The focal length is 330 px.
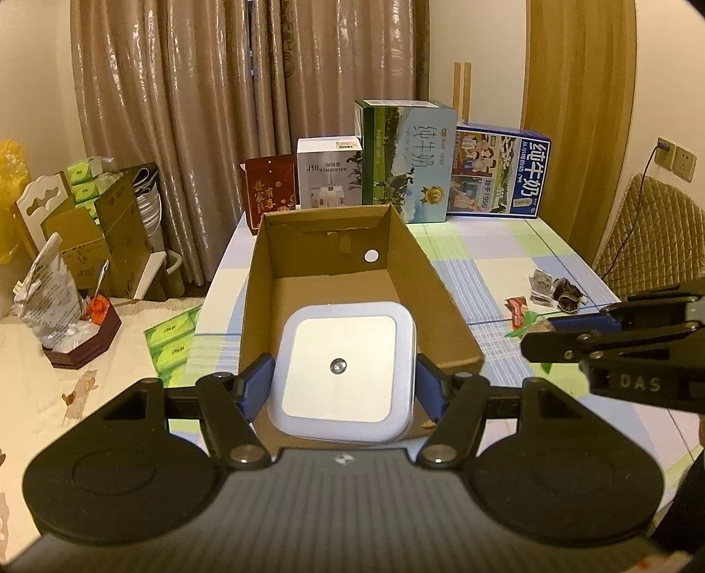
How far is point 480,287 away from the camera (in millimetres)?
561

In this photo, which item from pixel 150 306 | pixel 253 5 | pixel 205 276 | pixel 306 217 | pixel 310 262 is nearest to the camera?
pixel 306 217

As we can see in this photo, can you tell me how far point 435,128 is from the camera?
620mm

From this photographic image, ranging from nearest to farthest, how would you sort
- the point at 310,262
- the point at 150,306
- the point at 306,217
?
the point at 306,217 < the point at 310,262 < the point at 150,306

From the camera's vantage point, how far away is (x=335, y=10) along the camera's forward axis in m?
1.125

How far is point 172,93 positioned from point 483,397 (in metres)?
1.736

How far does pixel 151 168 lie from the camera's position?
134.8 centimetres

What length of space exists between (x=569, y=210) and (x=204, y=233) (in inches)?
67.12

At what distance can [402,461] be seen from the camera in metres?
0.058

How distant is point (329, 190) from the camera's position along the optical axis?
0.685m

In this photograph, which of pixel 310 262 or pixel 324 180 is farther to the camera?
pixel 324 180

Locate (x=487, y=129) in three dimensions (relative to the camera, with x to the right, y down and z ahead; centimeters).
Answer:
(33.6, -35.3, 66.6)

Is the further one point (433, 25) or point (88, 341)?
point (433, 25)

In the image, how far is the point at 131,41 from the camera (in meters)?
1.039

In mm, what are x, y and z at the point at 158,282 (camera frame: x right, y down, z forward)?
(-811, 13, 1277)

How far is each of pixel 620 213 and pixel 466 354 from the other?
101.8 centimetres

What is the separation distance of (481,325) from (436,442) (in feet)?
1.536

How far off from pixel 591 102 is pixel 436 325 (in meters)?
0.939

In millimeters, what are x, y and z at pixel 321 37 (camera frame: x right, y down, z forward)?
(-106, -1118, 1221)

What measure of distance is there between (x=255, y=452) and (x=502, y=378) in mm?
424

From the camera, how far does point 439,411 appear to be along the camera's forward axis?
10.3 cm

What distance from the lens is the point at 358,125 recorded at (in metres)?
0.667

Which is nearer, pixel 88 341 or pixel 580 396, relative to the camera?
pixel 580 396
